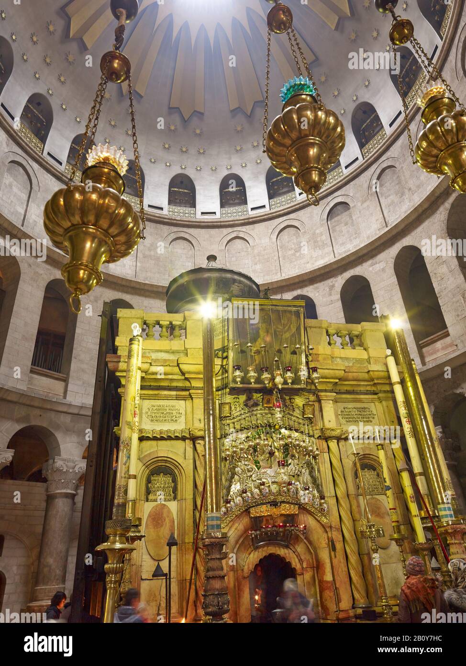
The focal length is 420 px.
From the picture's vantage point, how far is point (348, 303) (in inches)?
730

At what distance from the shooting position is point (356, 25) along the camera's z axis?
60.3 feet

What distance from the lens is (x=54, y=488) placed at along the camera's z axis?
13008 millimetres

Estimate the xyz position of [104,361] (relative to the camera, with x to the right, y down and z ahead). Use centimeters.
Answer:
(-218, 48, 710)

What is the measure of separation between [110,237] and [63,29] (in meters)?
19.1

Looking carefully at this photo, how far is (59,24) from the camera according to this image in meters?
17.8

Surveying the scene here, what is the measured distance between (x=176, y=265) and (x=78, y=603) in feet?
52.1

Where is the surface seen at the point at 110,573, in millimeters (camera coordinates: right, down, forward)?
(-1297, 2551, 4453)

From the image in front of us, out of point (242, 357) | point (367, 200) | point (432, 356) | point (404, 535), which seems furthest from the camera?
point (367, 200)

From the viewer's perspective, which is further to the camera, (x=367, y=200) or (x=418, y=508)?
(x=367, y=200)

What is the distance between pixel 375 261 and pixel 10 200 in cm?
1392

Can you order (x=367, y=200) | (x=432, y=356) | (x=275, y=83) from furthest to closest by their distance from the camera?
(x=275, y=83) > (x=367, y=200) > (x=432, y=356)

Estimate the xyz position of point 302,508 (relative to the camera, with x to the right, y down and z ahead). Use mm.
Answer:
(1198, 3008, 7219)

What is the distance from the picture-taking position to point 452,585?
211 inches

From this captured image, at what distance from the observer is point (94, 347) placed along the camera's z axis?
1564 centimetres

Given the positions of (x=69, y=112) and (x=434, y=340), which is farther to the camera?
(x=69, y=112)

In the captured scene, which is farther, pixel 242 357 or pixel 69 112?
pixel 69 112

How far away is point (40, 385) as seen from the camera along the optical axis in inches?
552

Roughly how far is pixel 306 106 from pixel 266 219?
15.8 m

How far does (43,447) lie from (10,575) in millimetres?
4292

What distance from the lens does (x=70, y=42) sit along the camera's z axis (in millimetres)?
18406

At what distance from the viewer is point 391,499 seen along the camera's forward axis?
628 centimetres

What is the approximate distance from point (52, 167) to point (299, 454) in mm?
15630
